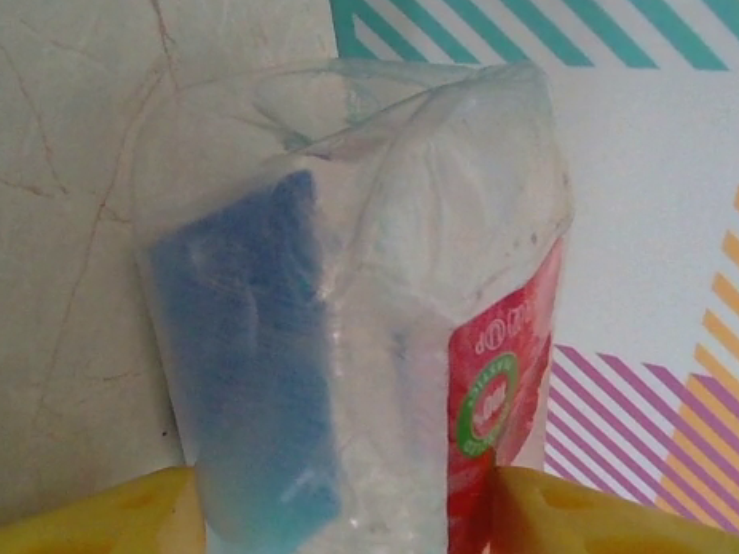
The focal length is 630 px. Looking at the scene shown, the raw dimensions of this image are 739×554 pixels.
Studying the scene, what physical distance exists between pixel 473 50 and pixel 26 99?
0.101 metres

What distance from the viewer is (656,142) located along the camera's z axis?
5.50 inches

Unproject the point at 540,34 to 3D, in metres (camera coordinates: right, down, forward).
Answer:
(0.036, -0.052, 0.135)

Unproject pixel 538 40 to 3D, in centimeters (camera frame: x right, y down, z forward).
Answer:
(3.6, -5.1, 13.5)

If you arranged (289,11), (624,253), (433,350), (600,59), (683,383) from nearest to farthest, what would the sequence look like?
(433,350) → (289,11) → (600,59) → (624,253) → (683,383)

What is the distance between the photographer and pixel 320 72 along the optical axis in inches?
4.95

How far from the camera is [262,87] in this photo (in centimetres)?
10.9

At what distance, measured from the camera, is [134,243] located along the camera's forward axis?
0.290 ft

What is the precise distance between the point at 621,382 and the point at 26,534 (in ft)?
0.550

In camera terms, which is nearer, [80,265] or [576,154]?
[80,265]

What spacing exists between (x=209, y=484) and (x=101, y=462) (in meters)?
0.016

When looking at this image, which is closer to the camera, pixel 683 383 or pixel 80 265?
pixel 80 265

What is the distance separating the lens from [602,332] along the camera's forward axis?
7.16 inches

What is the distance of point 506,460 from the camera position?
92 mm

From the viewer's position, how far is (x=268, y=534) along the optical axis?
0.086 metres

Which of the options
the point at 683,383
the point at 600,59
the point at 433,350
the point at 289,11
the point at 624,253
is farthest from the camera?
the point at 683,383

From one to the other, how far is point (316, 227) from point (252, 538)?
48 mm

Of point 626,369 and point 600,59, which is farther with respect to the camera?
point 626,369

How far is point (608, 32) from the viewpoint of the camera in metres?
0.128

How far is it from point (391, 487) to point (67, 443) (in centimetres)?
4.5

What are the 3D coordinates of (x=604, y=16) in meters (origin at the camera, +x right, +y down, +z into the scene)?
(0.047, -0.053, 0.127)

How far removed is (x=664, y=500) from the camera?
0.219 metres

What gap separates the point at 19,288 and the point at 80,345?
0.51 inches
